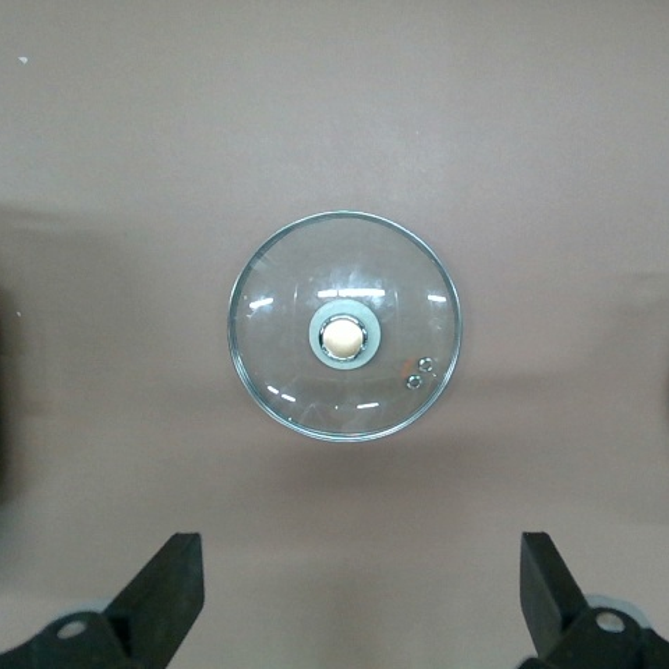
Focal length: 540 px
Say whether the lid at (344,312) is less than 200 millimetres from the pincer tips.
no
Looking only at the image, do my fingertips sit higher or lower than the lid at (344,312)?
lower
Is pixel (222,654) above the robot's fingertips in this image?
no
